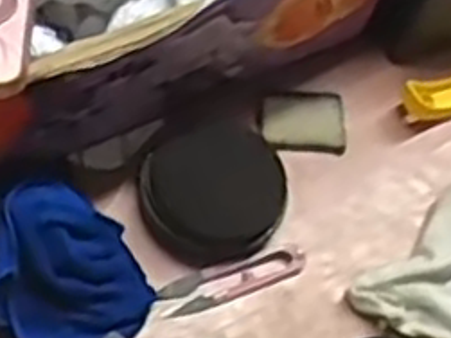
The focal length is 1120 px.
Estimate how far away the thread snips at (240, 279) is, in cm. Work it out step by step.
Opposite edges: (157, 303), (304, 254)
True size ~ 9.8 cm
Apparent size = sqrt((304 - 157)**2 + (303 - 254)**2) = 155 px
Depth = focal length * true size / apparent size = 1120 * 9.8 / 155 = 70.8 cm
